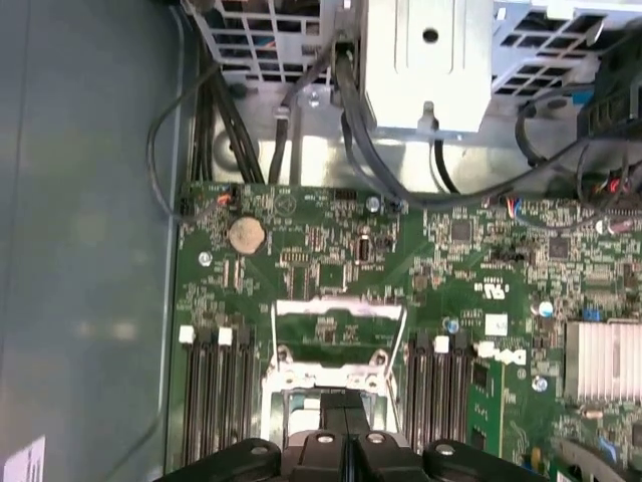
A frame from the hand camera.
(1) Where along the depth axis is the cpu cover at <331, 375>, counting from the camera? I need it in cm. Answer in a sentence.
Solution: The z-distance from the camera to the cpu cover at <331, 375> is 21.8 cm.
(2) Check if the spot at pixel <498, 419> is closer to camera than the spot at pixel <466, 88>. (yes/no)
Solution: No.
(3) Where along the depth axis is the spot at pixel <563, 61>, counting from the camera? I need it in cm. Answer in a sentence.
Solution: By my estimate, the spot at pixel <563, 61> is 19.8 cm from the camera.
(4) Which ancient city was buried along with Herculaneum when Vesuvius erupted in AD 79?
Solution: Pompeii
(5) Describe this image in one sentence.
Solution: A wrist-camera view looks down on a green server motherboard in a metal chassis, with black cables along the top and a black gripper reaching in from the bottom edge.
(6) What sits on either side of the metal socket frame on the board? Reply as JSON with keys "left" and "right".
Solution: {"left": "dark memory slots", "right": "dark memory slots"}
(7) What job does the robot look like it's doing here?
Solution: It seems to be working at the CPU socket on a server motherboard.
